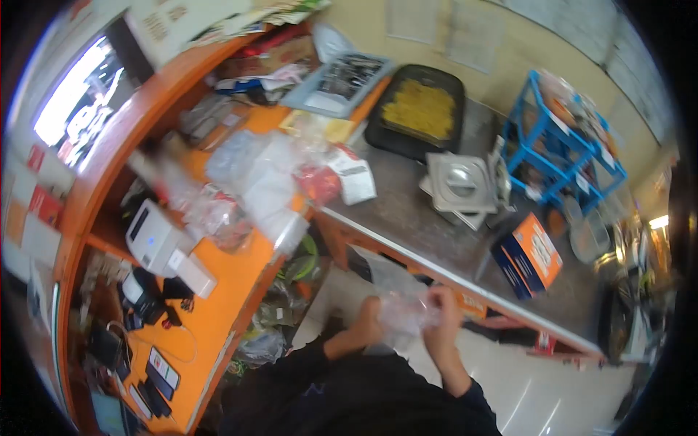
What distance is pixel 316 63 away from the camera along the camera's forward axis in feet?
2.940

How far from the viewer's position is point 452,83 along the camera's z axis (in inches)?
28.37

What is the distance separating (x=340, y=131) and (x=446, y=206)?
0.415m

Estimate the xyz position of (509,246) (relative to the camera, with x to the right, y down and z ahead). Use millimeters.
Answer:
(418, 75, 452)

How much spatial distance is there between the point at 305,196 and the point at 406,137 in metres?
0.393

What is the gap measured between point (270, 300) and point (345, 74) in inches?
41.56

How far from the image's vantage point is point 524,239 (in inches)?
15.87

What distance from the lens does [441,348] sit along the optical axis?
0.264 meters

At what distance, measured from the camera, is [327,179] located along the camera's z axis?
1.923ft

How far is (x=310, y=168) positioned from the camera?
1.922 ft

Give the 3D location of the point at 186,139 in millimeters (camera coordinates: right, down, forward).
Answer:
(-690, -338, 765)

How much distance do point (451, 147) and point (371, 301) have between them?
57.6cm

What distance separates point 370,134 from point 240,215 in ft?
1.589

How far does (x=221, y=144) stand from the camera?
0.761 metres

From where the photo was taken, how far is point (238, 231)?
0.570 m

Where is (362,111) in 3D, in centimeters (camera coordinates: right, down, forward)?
(6.4, -36.8, 72.6)

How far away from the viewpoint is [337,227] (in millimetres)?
775

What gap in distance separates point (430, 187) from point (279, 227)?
0.423 metres
